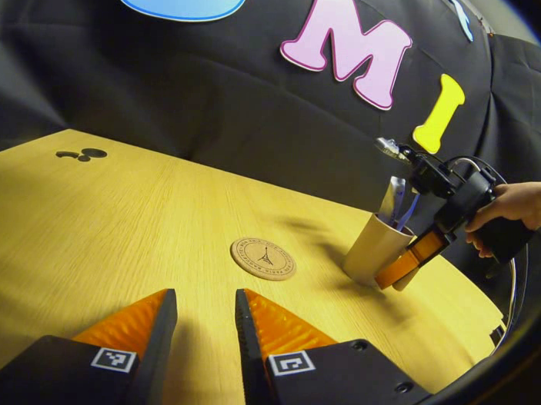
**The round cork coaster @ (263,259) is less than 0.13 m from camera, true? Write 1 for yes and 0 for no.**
0

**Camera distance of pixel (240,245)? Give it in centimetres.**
30.0 cm.

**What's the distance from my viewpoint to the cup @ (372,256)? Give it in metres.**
0.328 m.

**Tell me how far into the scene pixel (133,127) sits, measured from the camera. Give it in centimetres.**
46.9 cm.

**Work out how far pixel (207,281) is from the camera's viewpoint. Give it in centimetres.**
21.8 cm.

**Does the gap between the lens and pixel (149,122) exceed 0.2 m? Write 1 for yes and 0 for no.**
1

